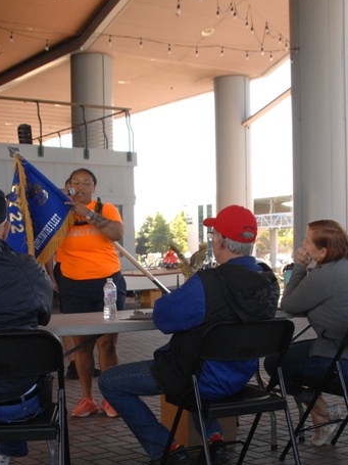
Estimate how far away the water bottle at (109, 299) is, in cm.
494.5
